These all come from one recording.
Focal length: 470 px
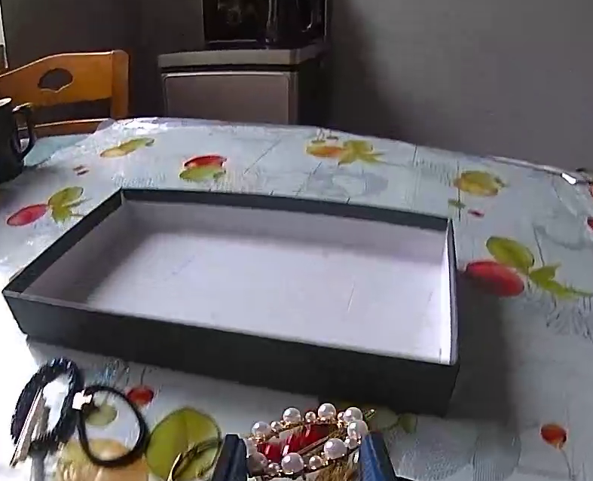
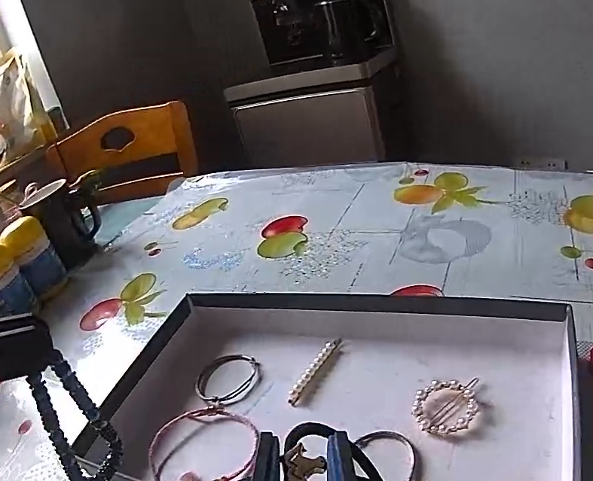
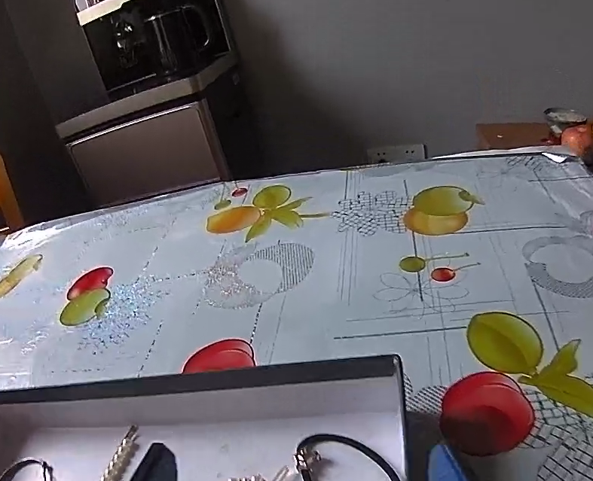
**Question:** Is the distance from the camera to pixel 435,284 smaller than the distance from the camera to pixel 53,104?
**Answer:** Yep.

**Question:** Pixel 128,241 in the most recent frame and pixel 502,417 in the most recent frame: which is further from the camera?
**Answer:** Pixel 128,241 in the most recent frame.

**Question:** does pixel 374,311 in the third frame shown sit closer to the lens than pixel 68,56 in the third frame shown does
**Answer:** Yep.

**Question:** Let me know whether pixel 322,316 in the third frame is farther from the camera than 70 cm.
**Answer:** Nope.

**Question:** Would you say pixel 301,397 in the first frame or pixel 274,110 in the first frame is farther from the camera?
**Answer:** Pixel 274,110 in the first frame.

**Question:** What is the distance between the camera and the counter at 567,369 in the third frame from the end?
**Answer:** 26.2 cm.

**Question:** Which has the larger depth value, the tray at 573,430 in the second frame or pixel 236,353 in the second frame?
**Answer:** Pixel 236,353 in the second frame.

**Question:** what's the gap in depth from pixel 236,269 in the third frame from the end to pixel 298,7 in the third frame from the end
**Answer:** 91.2 cm.

